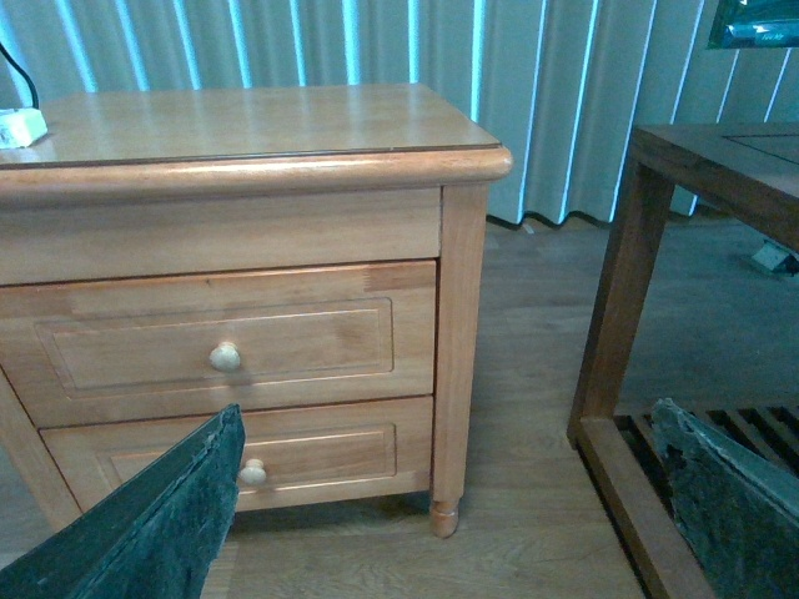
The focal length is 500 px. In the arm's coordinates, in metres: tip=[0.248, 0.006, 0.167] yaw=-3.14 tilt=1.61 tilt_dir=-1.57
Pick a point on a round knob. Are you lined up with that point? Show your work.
Round knob: at (226, 358)
Going straight down, the gripper lands: below the image
Error right in the image ≈ -0.161 m
Error up in the image ≈ 0.271 m
Image right, in the arm's axes = (cos(yaw), sin(yaw)) = (cos(-3.14), sin(-3.14)) = (-1.000, -0.002)
Image up, in the arm's axes = (-sin(yaw), cos(yaw)) = (0.002, -1.000)
Move = error right * image right + error up * image up = -0.161 * (-1.000, -0.002) + 0.271 * (0.002, -1.000) = (0.162, -0.271) m
Goal = tip + move = (0.248, 0.006) + (0.162, -0.271) = (0.410, -0.265) m
Distance to move = sqrt(0.162^2 + (-0.271)^2) = 0.316 m
Lined up (within 0.02 m)? 0.316 >= 0.02, so no
